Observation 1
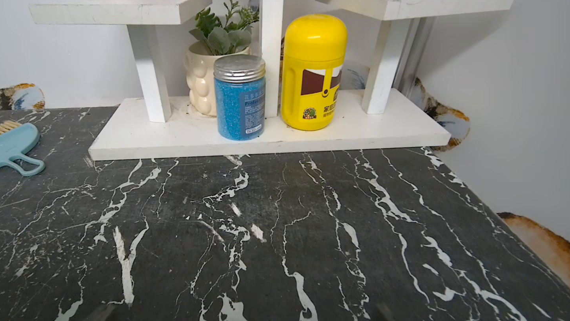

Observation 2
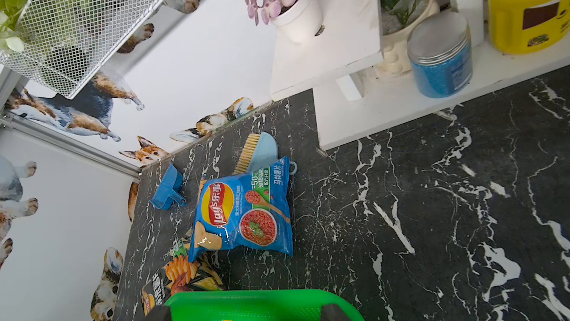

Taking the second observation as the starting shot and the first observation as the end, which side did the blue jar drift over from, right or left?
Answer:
right
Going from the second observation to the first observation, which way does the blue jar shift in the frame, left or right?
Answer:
left
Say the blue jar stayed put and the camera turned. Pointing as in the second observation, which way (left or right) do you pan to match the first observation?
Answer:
right
